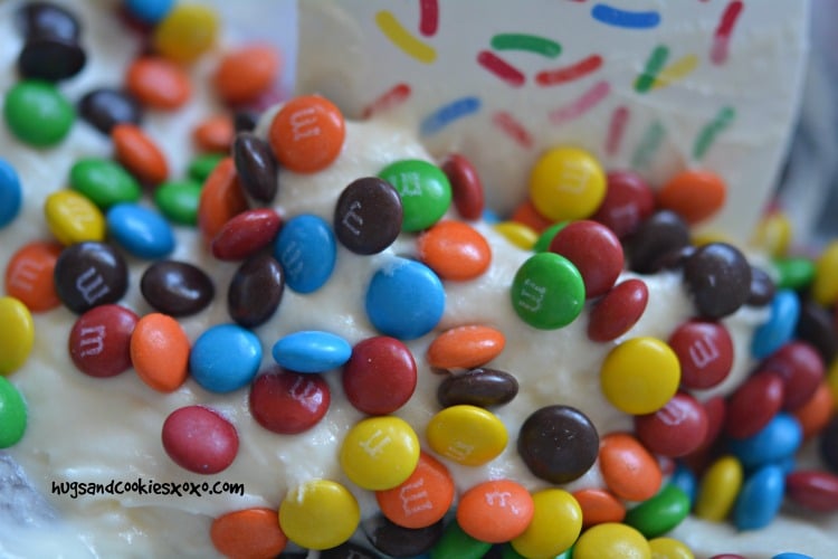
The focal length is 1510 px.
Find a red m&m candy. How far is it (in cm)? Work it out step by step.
Pixel: (379, 375)
Edges: (367, 413), (391, 338)
Apparent span = sqrt((391 - 367)**2 + (413 - 338)**2) = 79 px
Real span ~ 1.3 cm
Distance from the camera = focal length * real span / apparent span = 1510 * 1.3 / 79 = 24.8 cm
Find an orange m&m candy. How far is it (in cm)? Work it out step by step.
Pixel: (495, 511)
Edges: (457, 518), (533, 504)
Apparent span = sqrt((533 - 457)**2 + (518 - 504)**2) = 77 px
Real span ~ 1.3 cm
Distance from the camera = focal length * real span / apparent span = 1510 * 1.3 / 77 = 25.5 cm
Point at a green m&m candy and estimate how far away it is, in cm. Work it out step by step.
Pixel: (548, 291)
Edges: (542, 253), (552, 329)
Apparent span = sqrt((552 - 542)**2 + (329 - 253)**2) = 77 px
Real span ~ 1.3 cm
Distance from the camera = focal length * real span / apparent span = 1510 * 1.3 / 77 = 25.5 cm
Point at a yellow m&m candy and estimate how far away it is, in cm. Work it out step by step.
Pixel: (380, 453)
Edges: (343, 471), (415, 435)
Apparent span = sqrt((415 - 343)**2 + (471 - 435)**2) = 80 px
Real span ~ 1.3 cm
Distance from the camera = focal length * real span / apparent span = 1510 * 1.3 / 80 = 24.5 cm
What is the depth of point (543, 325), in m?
0.262
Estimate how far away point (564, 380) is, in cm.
26.7
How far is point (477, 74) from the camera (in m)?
0.283
